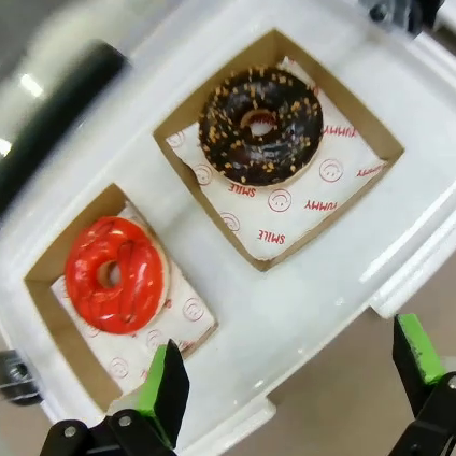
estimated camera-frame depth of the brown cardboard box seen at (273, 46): 28.0 cm
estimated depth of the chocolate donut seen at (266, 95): 27.0 cm
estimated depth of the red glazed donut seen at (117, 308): 27.3 cm
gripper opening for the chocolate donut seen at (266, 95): 8.7 cm
